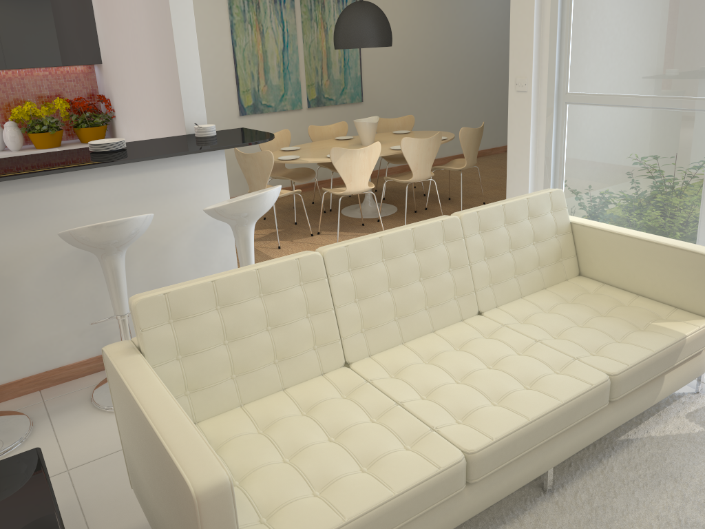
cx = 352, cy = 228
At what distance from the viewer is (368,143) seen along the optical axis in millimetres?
6366

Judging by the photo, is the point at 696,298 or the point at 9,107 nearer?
the point at 696,298

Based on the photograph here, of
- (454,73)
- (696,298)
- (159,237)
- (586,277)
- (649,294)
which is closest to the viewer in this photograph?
(696,298)

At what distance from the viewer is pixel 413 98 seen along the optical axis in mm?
8366

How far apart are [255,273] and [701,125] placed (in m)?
3.41

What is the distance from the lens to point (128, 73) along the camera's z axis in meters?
5.07

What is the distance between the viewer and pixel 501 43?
9075 millimetres

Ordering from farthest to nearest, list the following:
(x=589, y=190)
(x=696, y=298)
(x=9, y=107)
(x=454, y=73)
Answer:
(x=454, y=73) > (x=9, y=107) > (x=589, y=190) > (x=696, y=298)

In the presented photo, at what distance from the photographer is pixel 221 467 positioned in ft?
5.06

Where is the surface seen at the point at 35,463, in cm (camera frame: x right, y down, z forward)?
(-109, 81, 210)

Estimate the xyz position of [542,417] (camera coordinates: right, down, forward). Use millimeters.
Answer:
(681, 679, 2189)

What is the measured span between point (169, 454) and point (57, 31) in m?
5.05

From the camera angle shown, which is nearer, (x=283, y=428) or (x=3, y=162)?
(x=283, y=428)

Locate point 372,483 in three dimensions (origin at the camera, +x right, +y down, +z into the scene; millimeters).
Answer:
(61, 792, 1891)

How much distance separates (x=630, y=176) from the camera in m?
4.68

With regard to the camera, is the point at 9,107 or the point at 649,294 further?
the point at 9,107

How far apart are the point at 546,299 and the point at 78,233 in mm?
2307

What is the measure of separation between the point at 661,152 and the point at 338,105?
13.8 feet

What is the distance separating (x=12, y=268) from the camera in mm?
3183

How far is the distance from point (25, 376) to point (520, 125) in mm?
4143

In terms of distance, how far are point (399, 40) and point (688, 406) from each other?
6185mm

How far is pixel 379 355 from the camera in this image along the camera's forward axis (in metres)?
2.64

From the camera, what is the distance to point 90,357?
3.51m
